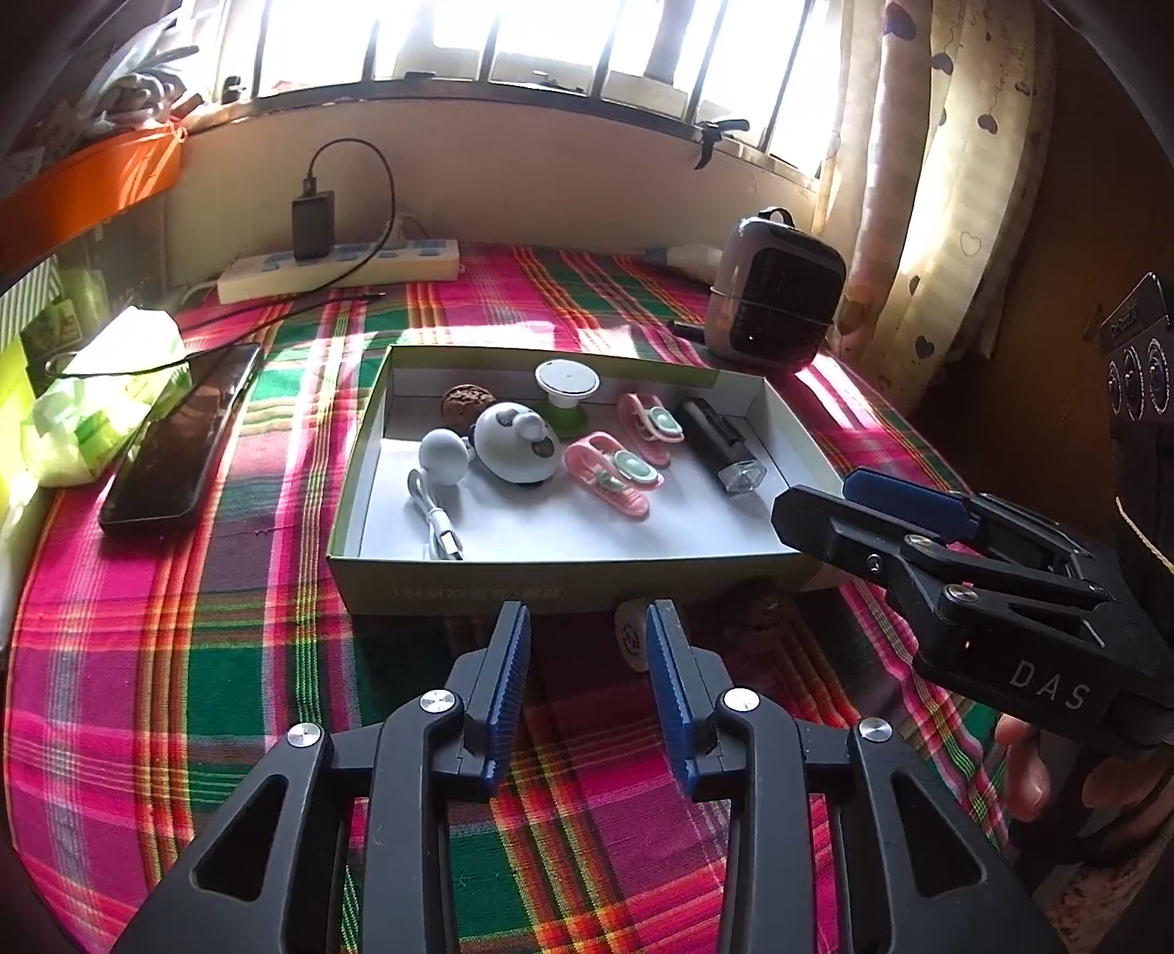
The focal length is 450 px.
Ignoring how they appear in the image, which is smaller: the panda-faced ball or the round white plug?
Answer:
the round white plug
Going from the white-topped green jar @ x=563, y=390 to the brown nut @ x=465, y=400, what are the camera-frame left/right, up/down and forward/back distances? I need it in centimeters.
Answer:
left by 5.0 cm / down by 0.6 cm / back by 0.6 cm
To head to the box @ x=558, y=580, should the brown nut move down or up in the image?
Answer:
down
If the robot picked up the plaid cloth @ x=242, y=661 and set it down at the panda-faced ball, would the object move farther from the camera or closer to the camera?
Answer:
farther
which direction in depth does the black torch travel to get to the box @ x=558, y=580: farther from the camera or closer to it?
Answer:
closer
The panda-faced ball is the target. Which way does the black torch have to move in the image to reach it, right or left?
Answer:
left
